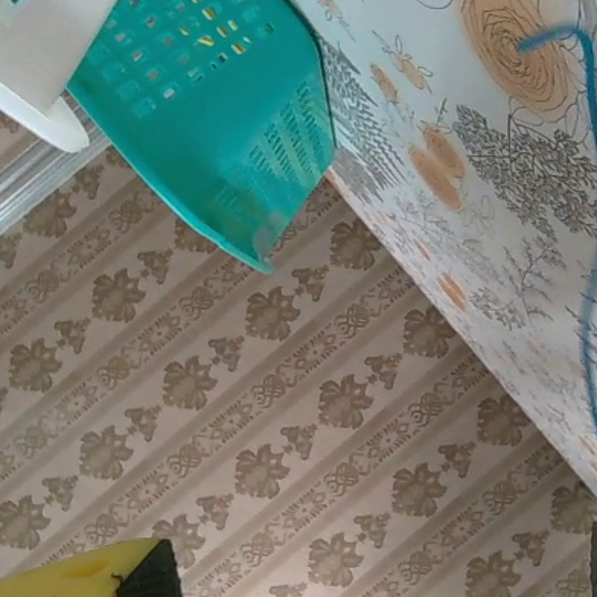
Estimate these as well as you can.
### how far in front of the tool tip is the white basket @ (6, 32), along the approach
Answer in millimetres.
77 mm

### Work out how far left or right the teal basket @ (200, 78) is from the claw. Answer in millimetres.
Left by 83 mm

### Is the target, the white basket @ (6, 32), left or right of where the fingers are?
Left

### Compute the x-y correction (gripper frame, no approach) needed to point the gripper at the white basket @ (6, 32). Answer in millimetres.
Left by 83 mm, up by 77 mm

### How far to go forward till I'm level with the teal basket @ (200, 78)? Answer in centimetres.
22.5 cm

